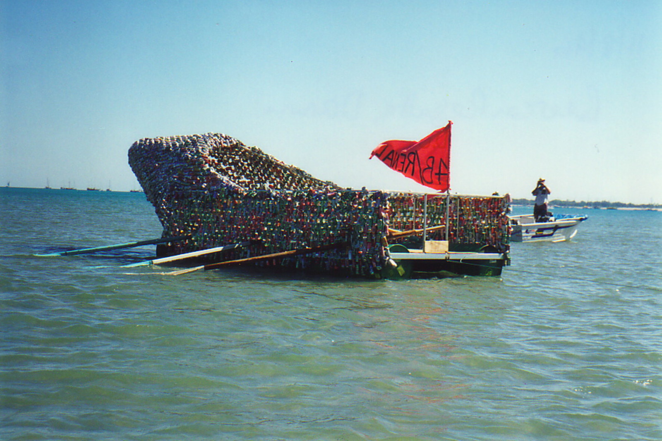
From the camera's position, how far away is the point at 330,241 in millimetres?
14023

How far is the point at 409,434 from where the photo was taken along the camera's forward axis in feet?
16.9

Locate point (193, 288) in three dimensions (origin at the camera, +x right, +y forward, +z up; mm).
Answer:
(-3039, 11883, -1508)

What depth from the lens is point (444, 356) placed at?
755 centimetres

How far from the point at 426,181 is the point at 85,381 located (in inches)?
377

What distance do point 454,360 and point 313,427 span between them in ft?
9.43

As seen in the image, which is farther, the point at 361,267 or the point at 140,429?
the point at 361,267

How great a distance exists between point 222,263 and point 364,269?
12.0 feet

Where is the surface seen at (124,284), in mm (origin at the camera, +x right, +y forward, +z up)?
(-4599, 11969, -1427)

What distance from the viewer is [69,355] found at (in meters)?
6.93

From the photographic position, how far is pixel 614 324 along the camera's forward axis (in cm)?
1044

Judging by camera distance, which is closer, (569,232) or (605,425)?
(605,425)

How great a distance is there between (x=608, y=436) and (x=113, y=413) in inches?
194

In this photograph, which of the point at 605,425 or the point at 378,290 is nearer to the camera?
the point at 605,425

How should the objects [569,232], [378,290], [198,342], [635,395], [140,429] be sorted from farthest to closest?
[569,232] → [378,290] → [198,342] → [635,395] → [140,429]

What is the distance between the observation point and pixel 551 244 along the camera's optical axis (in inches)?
1284

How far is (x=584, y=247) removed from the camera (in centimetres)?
3228

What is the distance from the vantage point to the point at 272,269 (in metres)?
15.1

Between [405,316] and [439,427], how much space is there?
15.2 ft

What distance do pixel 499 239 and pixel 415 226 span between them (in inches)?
97.1

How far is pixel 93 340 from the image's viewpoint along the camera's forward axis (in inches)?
301

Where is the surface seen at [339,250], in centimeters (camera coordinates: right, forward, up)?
(22, 1402, -79)

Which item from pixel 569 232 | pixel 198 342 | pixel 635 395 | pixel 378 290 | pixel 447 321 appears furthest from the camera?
pixel 569 232
